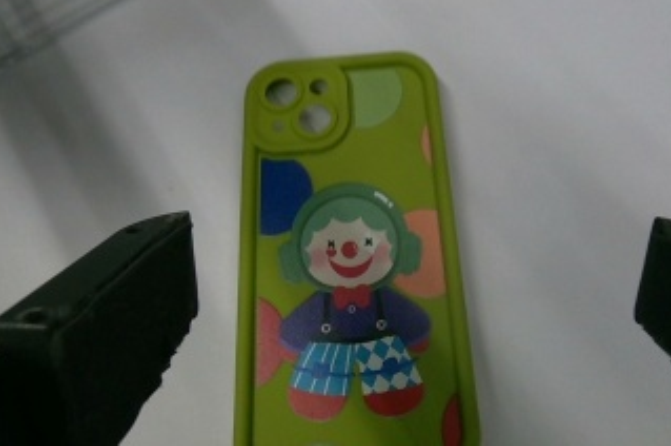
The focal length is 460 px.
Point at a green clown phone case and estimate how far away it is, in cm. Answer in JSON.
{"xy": [356, 356], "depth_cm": 14.6}
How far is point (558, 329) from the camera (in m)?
0.155
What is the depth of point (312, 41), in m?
0.201
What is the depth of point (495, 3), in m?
0.201
